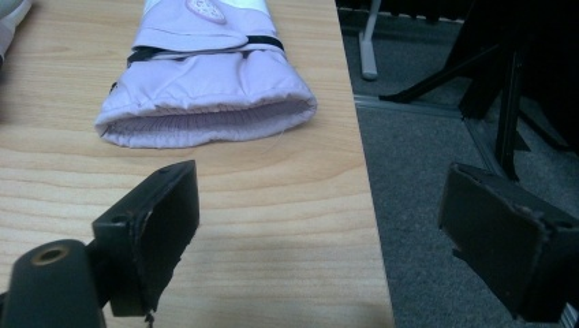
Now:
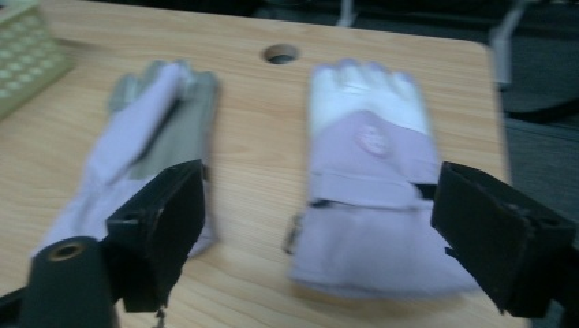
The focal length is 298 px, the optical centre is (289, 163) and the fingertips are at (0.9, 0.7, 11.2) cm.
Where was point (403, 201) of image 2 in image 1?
[233, 45]
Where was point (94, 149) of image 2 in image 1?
out of view
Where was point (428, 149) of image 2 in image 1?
[267, 22]
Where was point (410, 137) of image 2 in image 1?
[248, 13]
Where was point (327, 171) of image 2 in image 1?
[148, 27]
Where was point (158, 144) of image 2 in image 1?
out of view
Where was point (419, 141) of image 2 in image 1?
[258, 16]
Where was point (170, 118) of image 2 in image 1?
out of view
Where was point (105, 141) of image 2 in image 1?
out of view
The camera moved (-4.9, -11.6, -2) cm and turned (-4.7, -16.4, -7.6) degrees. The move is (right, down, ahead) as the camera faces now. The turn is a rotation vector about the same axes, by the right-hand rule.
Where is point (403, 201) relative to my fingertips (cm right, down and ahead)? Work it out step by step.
Match in image 1: (233, 45)
Lens distortion: small
Without the rotation = (233, 45) rotated by (4.7, 16.4, 7.6) degrees = (337, 15)
Disparity in y = 15 - 201 = -186 px
Pixels from centre = 15 - 163 = -148 px
Depth = (focal length · move down - pixels from centre · move ahead) / disparity = (298 · (-11.6) - (-148) · (-2)) / (-186) = (-3456.8 - 296) / (-186) = -3752.8 / (-186) = 20.2 cm
Right of the camera = (x - centre x) · depth / focal length = (403 - 289) · 20.2 / 298 = 7.7 cm
Down from the camera = (y - centre y) · depth / focal length = (201 - 163) · 20.2 / 298 = 2.6 cm
From the fingertips = (right, down, depth) - fingertips = (7.7, 2.6, 20.2) - (0.9, 0.7, 11.2) = (6.8, 1.9, 9.0) cm
Between the fingers? no
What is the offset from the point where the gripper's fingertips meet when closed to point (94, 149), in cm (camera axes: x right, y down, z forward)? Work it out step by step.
Match in image 1: out of view, so can't triangulate
Depth ≈ 24.7 cm
Right of the camera = (x - centre x) · depth / focal length = (94 - 289) · 24.7 / 298 = -16.2 cm
Down from the camera = (y - centre y) · depth / focal length = (149 - 163) · 24.7 / 298 = -1.2 cm
From the fingertips = (right, down, depth) - fingertips = (-16.2, -1.2, 24.7) - (0.9, 0.7, 11.2) = (-17.1, -1.9, 13.5) cm
Between the fingers? no
